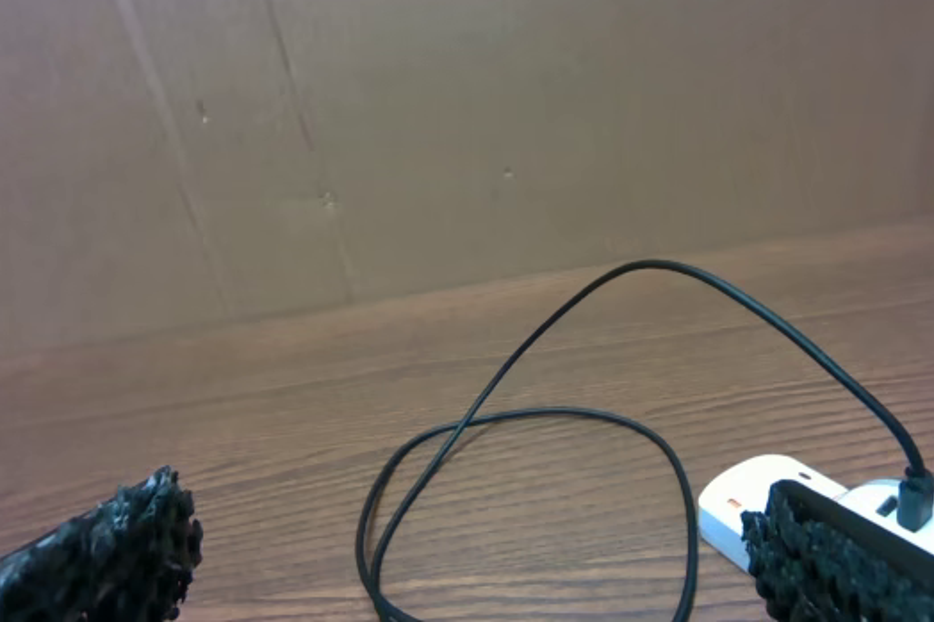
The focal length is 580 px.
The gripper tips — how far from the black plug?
About 20.8cm.

